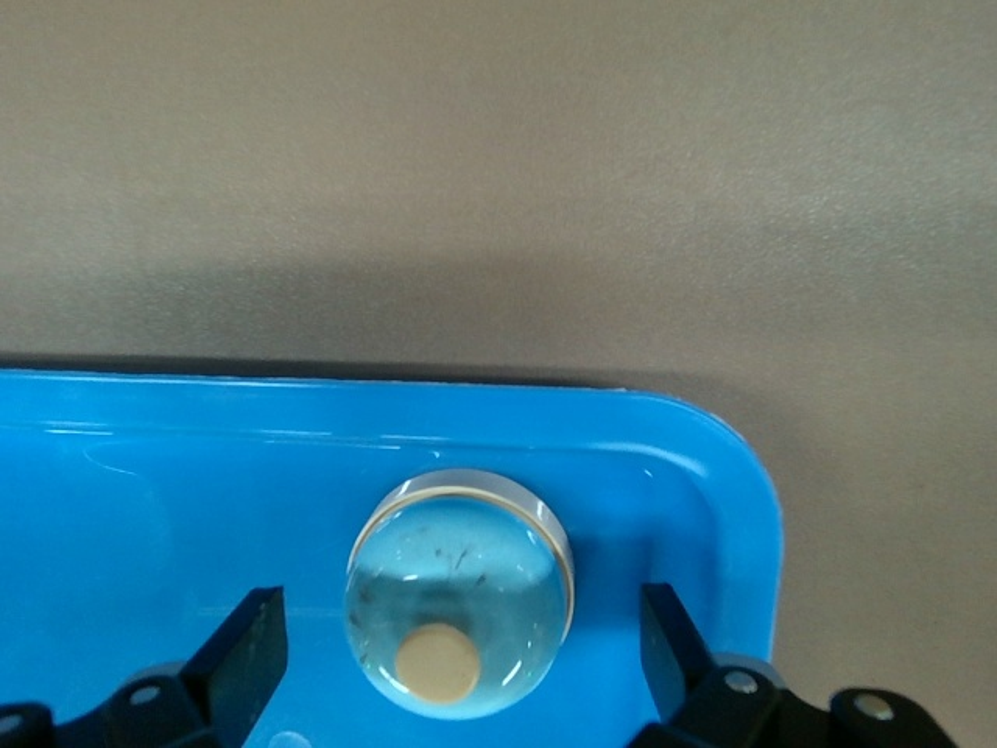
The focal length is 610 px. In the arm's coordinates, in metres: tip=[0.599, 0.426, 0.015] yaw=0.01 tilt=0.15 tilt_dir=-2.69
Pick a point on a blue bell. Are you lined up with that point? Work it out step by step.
Blue bell: at (461, 591)
Going straight down, the gripper lands at: (462, 595)
Error right in the picture ≈ 0.004 m
Error up in the picture ≈ 0.014 m
Picture right, in the arm's axes = (cos(yaw), sin(yaw)) = (cos(0.01), sin(0.01)) = (1.000, 0.010)
Picture up, in the arm's axes = (-sin(yaw), cos(yaw)) = (-0.010, 1.000)
Move = error right × picture right + error up × picture up = 0.004 × (1.000, 0.010) + 0.014 × (-0.010, 1.000) = (0.004, 0.014) m
Target = tip + move = (0.599, 0.426) + (0.004, 0.014) = (0.603, 0.440) m
Distance to move = √(0.004² + 0.014²) = 0.015 m
Lined up (within 0.02 m)? 0.015 < 0.02, so yes
